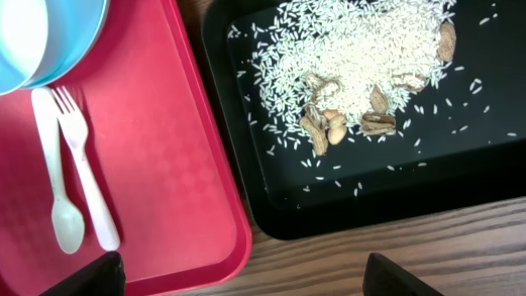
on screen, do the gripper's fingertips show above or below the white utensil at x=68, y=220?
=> The gripper's fingertips appear below the white utensil at x=68, y=220 in the photo.
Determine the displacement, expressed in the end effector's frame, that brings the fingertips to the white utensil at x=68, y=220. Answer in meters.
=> It's 0.169 meters to the left, 0.122 meters down and 0.181 meters forward.
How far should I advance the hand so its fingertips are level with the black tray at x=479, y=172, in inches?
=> The black tray at x=479, y=172: 6.1 inches.
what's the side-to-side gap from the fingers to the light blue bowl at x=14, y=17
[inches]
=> From here, 8.0 inches to the left.
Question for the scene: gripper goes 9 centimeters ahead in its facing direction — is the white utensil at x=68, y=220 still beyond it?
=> yes
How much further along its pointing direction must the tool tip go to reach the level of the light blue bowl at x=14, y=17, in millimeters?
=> 233 millimeters along the approach axis.
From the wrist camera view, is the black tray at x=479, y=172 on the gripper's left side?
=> no
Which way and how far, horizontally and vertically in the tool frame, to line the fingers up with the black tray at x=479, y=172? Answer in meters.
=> In the gripper's frame, pointing the fingers straight at the black tray at x=479, y=172 calls for a shift of 0.185 meters to the right and 0.053 meters down.
